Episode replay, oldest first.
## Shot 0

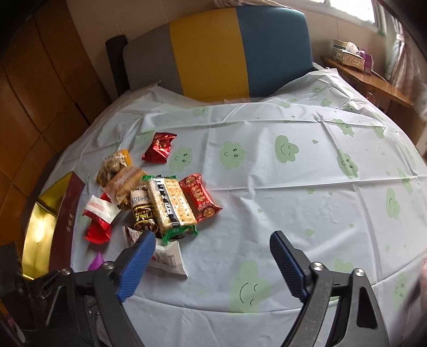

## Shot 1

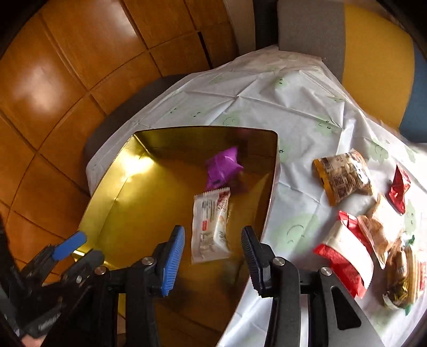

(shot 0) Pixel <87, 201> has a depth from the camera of 0.286 m.
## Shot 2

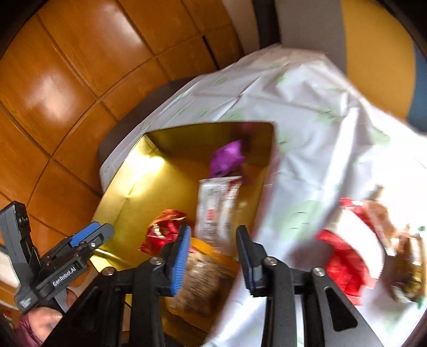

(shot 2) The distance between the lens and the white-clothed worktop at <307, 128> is 0.226 m.
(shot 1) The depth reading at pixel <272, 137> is 0.197 m.
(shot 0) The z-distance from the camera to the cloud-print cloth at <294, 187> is 0.217 m.
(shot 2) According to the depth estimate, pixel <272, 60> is 0.444 m from the camera.
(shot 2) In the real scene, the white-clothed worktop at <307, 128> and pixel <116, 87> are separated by 0.850 m, point to point.
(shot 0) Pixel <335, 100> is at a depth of 0.408 m.
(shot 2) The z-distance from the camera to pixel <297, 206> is 0.174 m.
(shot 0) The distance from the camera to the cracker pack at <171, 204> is 0.203 m.
